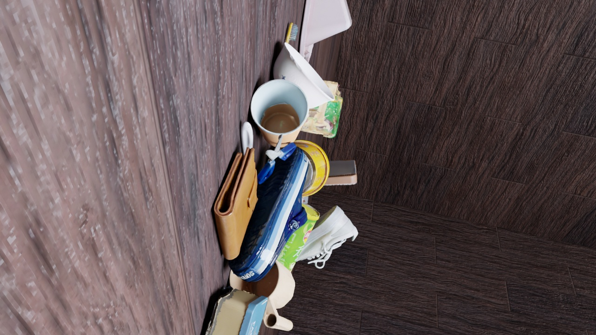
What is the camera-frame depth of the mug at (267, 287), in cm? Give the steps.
Opposite edges: (278, 261), (278, 329)
Physical span across the line of sight ≈ 11.2 cm
Span in pixels = 329 − 261 = 68 px
Focal length ≈ 430 px
Depth = focal length × physical span / span in pixels = 430 × 11.2 / 68 = 70.8 cm
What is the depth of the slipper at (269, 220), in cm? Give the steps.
Opposite edges: (293, 143), (246, 282)
Physical span across the line of sight ≈ 23.3 cm
Span in pixels = √((293 − 246)² + (282 − 143)²) = 147 px
Depth = focal length × physical span / span in pixels = 430 × 23.3 / 147 = 68.2 cm
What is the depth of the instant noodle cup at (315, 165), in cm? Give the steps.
Opposite edges: (300, 139), (310, 195)
Physical span across the line of sight ≈ 11.2 cm
Span in pixels = √((310 − 300)² + (195 − 139)²) = 57 px
Depth = focal length × physical span / span in pixels = 430 × 11.2 / 57 = 84.5 cm
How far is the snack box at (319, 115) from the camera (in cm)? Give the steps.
Opposite edges: (331, 81), (318, 134)
Physical span across the line of sight ≈ 11.8 cm
Span in pixels = √((331 − 318)² + (134 − 81)²) = 55 px
Depth = focal length × physical span / span in pixels = 430 × 11.8 / 55 = 92.3 cm
